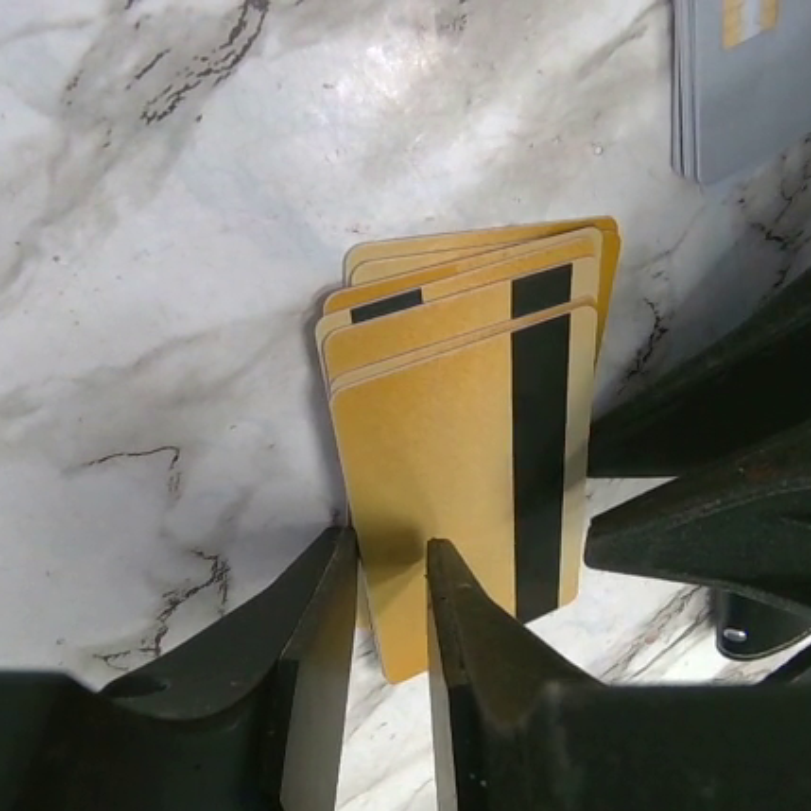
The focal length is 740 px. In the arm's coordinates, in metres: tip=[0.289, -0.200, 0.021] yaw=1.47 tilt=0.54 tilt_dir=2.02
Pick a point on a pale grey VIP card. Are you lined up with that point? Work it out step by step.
Pale grey VIP card: at (783, 67)
Where the gripper would land: (382, 551)
Gap right in the picture ≈ 0.077 m
Gap up in the picture ≈ 0.084 m
Picture right, in the arm's axes = (cos(yaw), sin(yaw)) = (cos(1.47), sin(1.47)) = (0.101, 0.995)
Picture up, in the arm's axes = (-sin(yaw), cos(yaw)) = (-0.995, 0.101)
Move = gap right × picture right + gap up × picture up = 0.077 × (0.101, 0.995) + 0.084 × (-0.995, 0.101) = (-0.076, 0.085) m
Goal = tip + move = (0.289, -0.200) + (-0.076, 0.085) = (0.213, -0.115) m
Distance to move = √((-0.076)² + 0.085²) = 0.114 m
Lined up (within 0.02 m)? 0.114 ≥ 0.02, so no
